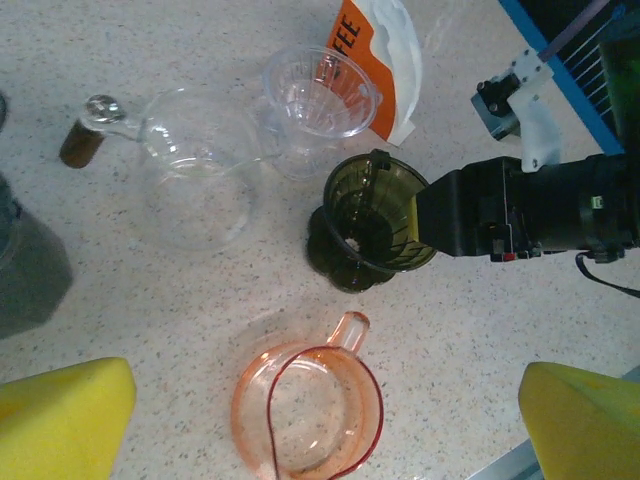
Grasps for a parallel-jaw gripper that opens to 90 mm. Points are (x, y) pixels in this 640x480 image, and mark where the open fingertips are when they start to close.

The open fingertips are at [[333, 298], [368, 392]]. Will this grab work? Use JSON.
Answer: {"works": false, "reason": "blocked"}

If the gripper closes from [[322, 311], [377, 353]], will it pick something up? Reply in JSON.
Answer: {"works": true}

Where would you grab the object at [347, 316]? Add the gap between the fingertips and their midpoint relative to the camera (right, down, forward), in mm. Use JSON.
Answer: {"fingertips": [[328, 376], [364, 308]], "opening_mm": 60, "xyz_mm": [20, 76, 290]}

